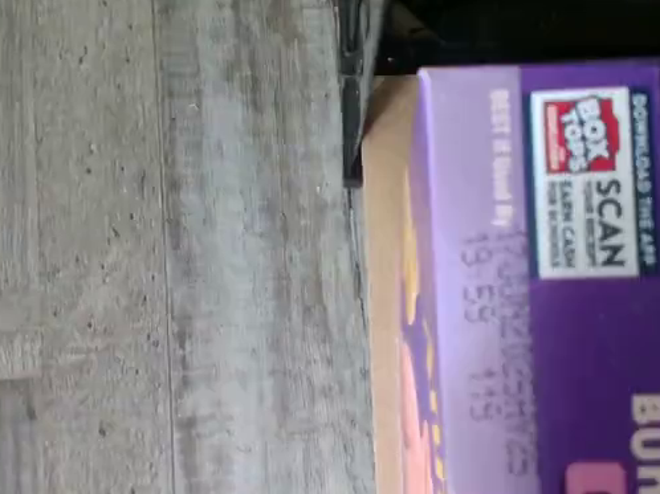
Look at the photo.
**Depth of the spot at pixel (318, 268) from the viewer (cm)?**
37.5 centimeters

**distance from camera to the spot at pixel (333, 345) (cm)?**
37.2 centimeters

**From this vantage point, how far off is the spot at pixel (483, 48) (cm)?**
25.7 centimeters

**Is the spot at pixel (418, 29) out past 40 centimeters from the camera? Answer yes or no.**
No

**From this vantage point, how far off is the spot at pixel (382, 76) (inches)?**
12.1 inches

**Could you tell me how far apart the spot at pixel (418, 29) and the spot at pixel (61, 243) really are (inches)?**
7.9 inches

